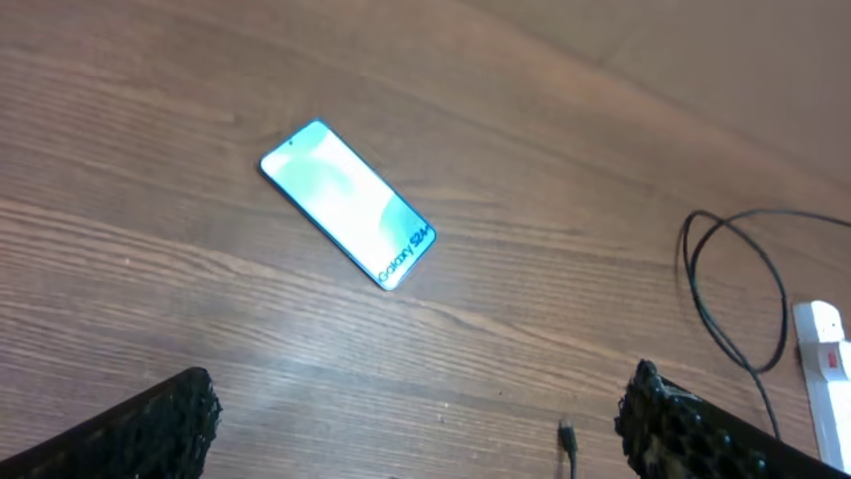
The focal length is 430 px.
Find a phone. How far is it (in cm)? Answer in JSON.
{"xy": [323, 177], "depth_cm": 38.0}
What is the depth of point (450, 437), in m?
0.364
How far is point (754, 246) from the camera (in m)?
0.593
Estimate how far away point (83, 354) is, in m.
0.289
